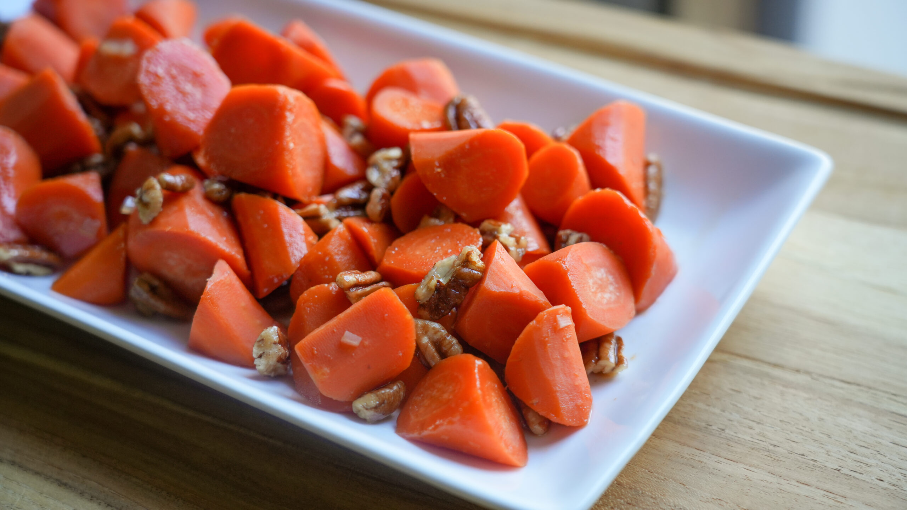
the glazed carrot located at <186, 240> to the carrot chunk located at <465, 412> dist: 96 mm
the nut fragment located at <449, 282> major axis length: 23 mm
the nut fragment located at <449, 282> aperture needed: 12 mm
